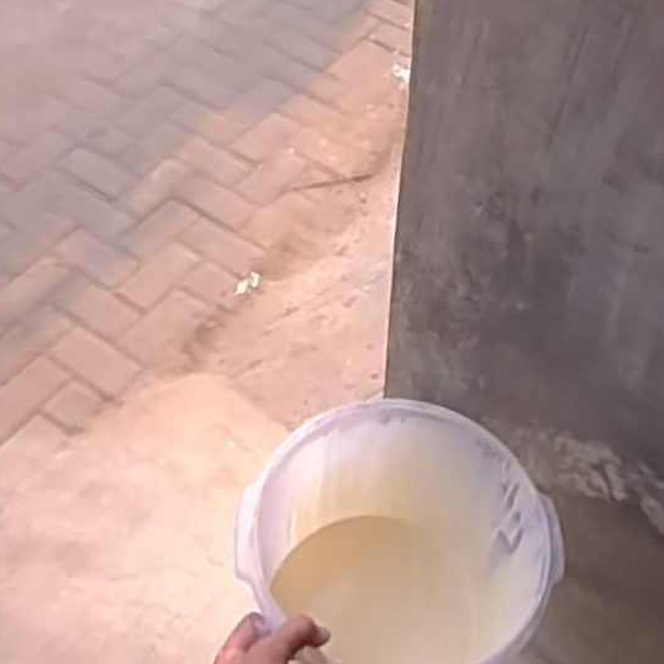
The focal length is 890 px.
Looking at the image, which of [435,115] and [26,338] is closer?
[435,115]

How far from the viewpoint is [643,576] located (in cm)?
89.7

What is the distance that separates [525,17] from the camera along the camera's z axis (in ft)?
1.75

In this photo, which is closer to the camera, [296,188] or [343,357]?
[343,357]

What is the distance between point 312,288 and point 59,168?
2.585 ft

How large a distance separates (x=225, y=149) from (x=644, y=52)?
2.05 meters

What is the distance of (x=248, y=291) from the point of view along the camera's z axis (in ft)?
7.04

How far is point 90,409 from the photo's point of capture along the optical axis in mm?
2029

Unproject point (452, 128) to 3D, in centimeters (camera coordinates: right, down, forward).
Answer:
(8.6, -14.6, 63.4)

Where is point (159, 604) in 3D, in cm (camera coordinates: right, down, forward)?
(-30.5, 48.5, 163.8)

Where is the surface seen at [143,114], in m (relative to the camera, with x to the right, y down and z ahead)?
(-0.525, -0.611, 2.531)

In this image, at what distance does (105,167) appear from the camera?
8.054ft

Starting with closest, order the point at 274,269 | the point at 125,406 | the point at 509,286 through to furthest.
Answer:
the point at 509,286
the point at 125,406
the point at 274,269

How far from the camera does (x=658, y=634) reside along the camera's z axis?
3.141 feet

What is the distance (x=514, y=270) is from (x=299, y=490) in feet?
0.81

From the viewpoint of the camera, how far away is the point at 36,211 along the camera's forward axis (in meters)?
2.35

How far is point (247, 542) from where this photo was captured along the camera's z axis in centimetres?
60.6

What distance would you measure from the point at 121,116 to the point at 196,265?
0.61 metres

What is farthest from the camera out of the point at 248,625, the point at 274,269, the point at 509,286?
the point at 274,269

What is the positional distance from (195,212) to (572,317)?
1.79 m

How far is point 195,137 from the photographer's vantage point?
247.3 cm

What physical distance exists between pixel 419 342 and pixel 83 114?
1.94 m

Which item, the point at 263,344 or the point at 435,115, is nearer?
the point at 435,115
